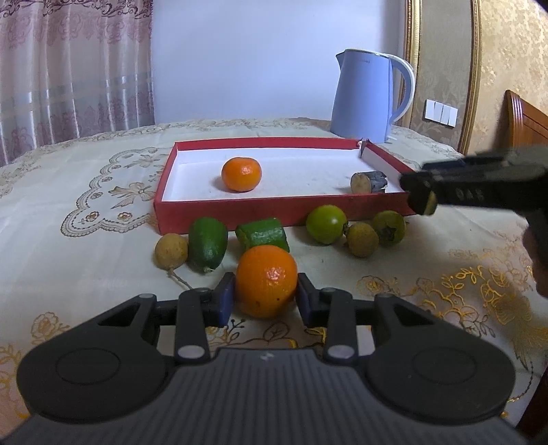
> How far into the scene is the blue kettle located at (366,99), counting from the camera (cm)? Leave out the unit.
52.1
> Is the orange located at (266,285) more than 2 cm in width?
yes
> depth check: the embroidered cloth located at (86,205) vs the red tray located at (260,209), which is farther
embroidered cloth
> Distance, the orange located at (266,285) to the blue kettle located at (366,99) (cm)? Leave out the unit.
55.4
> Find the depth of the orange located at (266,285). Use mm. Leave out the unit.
125
